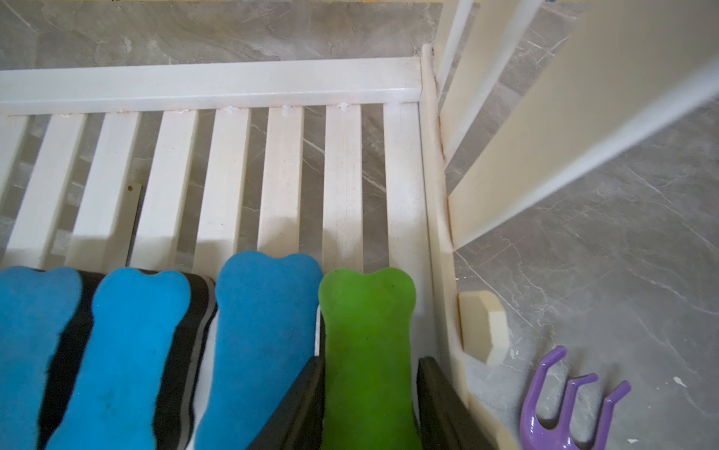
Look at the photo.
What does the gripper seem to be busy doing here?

Picking up or placing an eraser-like object

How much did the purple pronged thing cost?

Can't tell from the photo.

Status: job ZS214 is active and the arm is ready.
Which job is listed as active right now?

The active job is ZS214.

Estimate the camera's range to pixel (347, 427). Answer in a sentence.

I'd estimate 0.083 meters.

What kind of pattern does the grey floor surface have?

It has a marble-like pattern with thin, pale veins running through it.

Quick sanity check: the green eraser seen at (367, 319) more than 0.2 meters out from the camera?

no

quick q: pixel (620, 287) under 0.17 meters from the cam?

no

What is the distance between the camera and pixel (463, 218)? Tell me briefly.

Around 0.097 meters.

